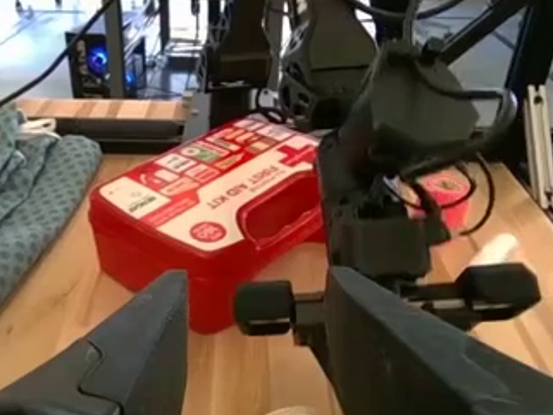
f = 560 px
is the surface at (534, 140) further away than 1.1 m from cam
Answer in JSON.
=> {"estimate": false}
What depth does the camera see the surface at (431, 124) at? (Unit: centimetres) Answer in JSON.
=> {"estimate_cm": 32.4}
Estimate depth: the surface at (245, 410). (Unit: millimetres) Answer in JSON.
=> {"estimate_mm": 411}
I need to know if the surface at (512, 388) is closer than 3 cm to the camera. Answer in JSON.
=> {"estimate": false}
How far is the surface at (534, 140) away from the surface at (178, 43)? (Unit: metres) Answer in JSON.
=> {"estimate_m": 2.882}
